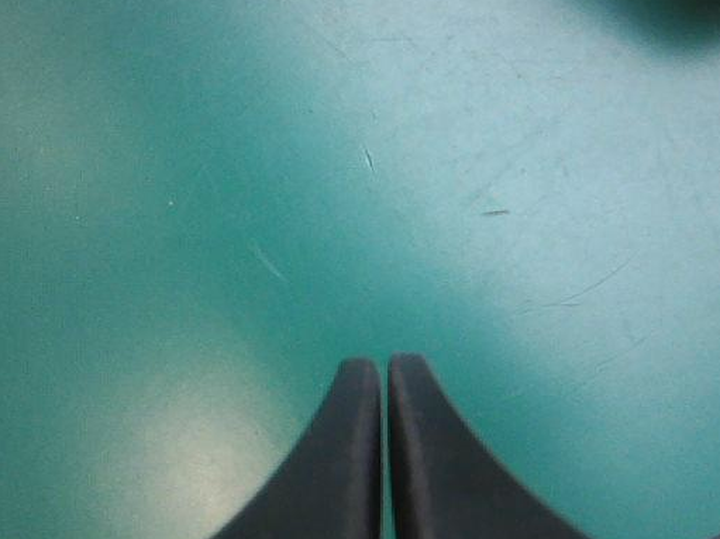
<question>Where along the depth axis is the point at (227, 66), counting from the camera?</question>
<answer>273 mm</answer>
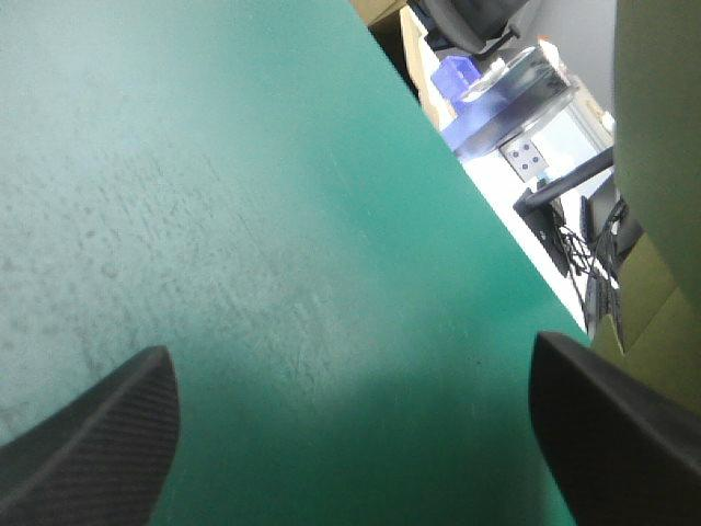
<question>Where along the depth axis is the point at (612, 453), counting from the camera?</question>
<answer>87 mm</answer>
